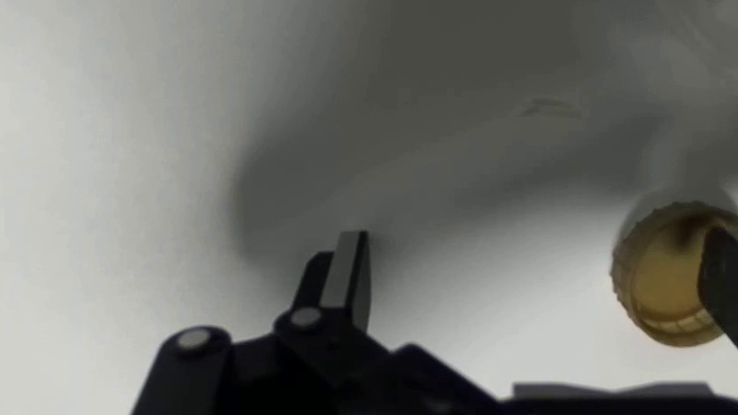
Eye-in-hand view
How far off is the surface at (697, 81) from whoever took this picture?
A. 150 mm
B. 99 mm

A.

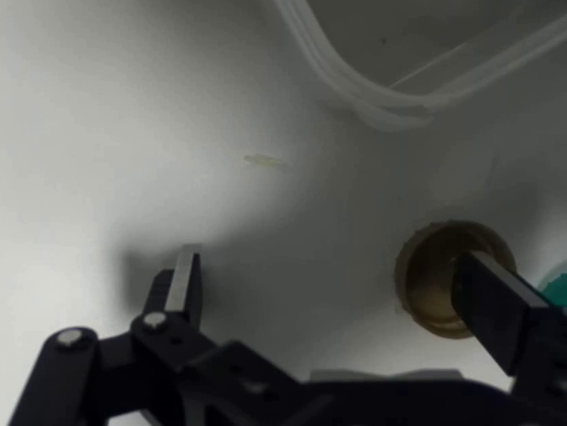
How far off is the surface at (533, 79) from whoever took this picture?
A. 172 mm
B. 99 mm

A.

